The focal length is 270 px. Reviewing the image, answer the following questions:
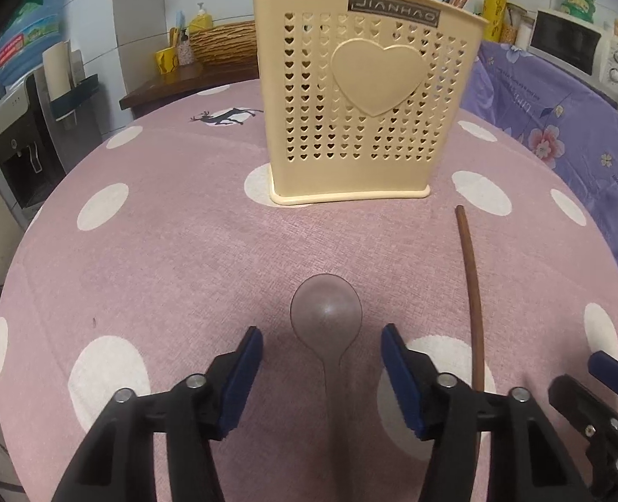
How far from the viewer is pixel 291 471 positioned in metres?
0.085

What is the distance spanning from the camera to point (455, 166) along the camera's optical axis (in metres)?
0.242

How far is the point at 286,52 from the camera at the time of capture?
0.109 m

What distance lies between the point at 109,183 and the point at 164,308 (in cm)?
20.1

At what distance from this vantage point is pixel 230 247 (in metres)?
0.166

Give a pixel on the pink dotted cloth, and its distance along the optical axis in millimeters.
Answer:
(149, 254), 163 millimeters

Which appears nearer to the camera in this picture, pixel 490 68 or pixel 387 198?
pixel 387 198

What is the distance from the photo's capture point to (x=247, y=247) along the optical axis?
6.55 inches

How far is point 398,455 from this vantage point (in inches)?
3.43

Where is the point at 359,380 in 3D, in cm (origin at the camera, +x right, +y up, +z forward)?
(2.3, -6.2, 11.3)

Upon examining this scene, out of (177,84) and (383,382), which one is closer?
(383,382)

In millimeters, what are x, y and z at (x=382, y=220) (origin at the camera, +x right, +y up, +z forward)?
(52, 22, 183)

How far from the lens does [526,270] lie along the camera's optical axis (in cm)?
15.4

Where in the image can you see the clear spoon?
(327,318)

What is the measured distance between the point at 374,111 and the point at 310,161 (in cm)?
5.3

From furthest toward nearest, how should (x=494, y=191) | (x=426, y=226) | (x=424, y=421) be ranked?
1. (x=494, y=191)
2. (x=426, y=226)
3. (x=424, y=421)

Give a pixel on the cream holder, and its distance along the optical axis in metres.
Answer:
(365, 103), 0.136 metres

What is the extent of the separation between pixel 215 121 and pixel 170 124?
0.266ft

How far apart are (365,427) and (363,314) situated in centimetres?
6.0

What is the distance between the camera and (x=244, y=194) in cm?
20.1
